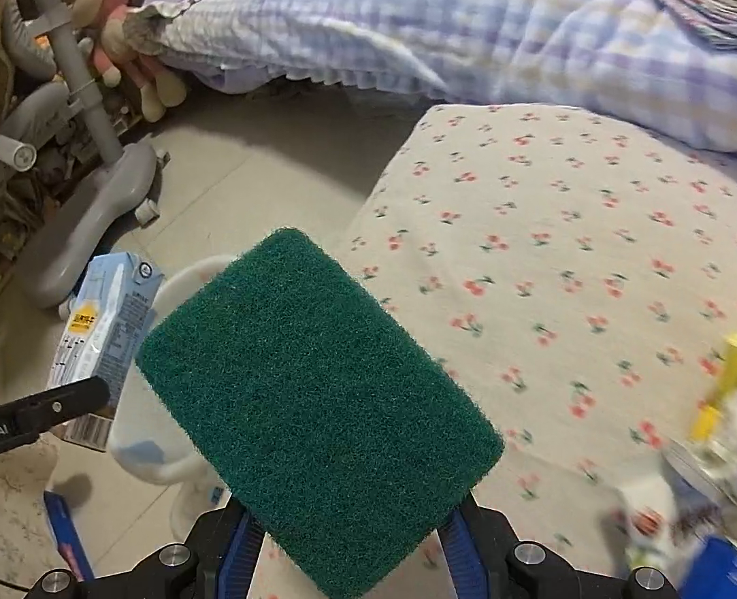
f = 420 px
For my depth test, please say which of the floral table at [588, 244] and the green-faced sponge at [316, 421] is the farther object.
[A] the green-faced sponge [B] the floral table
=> [B] the floral table
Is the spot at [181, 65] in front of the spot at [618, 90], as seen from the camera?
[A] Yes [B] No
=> [B] No
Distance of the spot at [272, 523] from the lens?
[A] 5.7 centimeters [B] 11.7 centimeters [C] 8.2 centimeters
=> [C] 8.2 centimeters
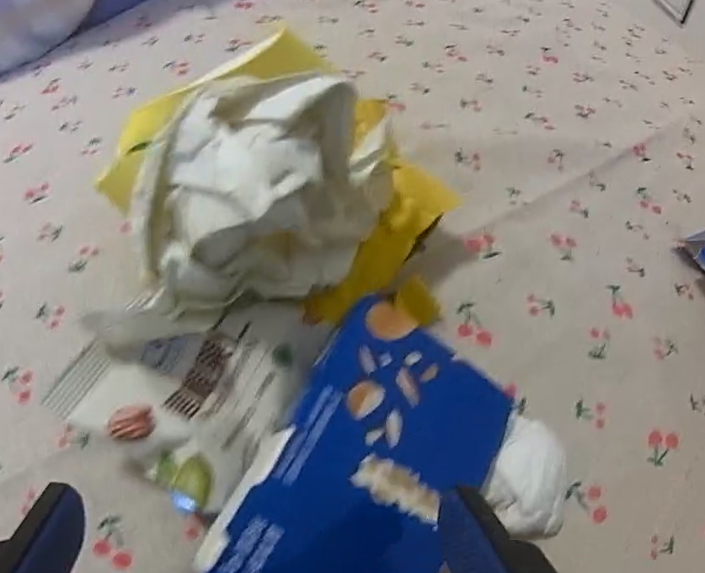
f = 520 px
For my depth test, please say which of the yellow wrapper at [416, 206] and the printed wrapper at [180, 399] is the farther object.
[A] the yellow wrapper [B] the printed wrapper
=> [A] the yellow wrapper
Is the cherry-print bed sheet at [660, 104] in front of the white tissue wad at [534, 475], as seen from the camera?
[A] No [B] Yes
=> [A] No
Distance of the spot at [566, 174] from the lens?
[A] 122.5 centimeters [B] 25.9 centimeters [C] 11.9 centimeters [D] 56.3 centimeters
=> [B] 25.9 centimeters
